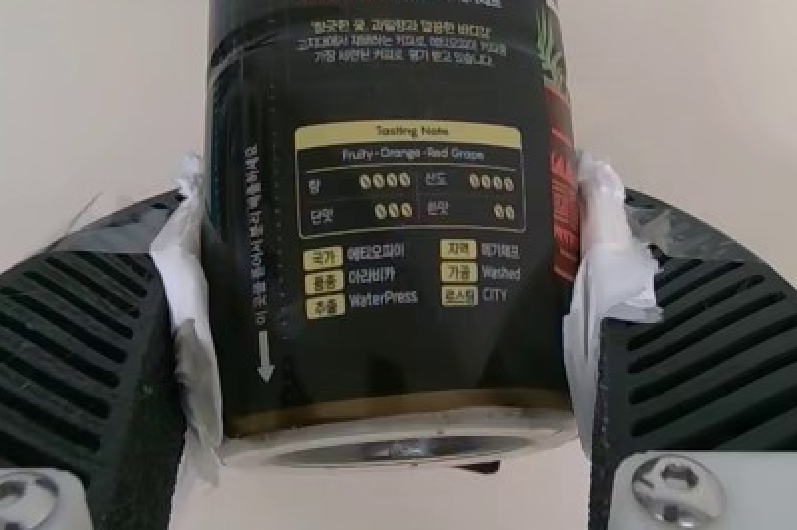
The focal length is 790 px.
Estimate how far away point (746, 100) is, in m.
0.234
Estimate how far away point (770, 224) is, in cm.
21.5
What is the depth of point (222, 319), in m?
0.099
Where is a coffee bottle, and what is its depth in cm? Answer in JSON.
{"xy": [389, 92], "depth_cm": 10.0}
